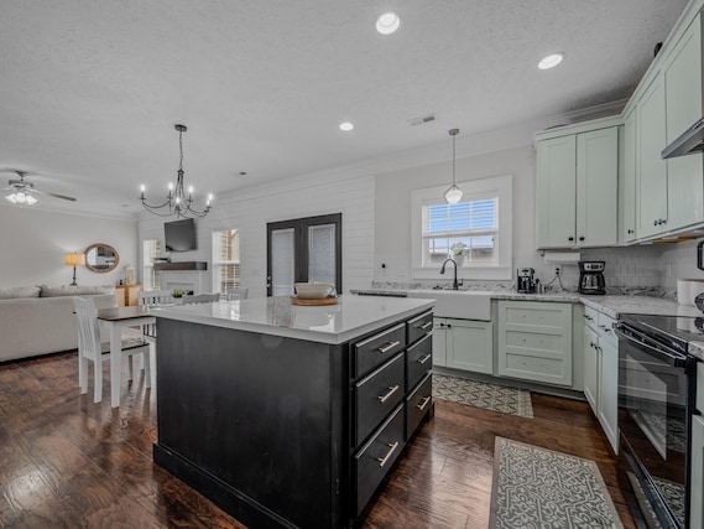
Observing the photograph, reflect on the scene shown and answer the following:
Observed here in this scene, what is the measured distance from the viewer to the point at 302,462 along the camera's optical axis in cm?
128

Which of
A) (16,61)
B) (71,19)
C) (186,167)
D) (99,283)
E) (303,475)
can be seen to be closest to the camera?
(303,475)

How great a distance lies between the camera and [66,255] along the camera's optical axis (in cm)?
696

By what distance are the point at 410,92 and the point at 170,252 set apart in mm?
6893

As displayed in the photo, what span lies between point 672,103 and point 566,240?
1345 millimetres

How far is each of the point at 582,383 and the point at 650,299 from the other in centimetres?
88

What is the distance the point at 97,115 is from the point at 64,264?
20.1 feet

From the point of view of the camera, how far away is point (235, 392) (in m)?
1.48

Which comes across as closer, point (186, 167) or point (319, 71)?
point (319, 71)

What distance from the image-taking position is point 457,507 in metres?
1.60

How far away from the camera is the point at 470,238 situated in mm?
3898

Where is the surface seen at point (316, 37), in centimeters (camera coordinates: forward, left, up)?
(212, 25, 154)

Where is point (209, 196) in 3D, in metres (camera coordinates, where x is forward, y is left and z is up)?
(3.62, 1.69, 0.80)

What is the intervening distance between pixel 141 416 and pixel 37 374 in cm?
207

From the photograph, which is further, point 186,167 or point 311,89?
point 186,167

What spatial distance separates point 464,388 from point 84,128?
15.9ft

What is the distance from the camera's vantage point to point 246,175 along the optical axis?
521cm

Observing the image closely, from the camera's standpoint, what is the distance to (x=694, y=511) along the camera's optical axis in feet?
3.50

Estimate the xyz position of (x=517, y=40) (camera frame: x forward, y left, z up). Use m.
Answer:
(2.20, -1.13, 1.53)

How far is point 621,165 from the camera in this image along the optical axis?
2.83m

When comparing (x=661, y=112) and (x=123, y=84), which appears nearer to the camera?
(x=661, y=112)

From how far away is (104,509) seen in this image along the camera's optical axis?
150cm

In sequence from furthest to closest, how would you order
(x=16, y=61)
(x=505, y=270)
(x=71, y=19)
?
1. (x=505, y=270)
2. (x=16, y=61)
3. (x=71, y=19)
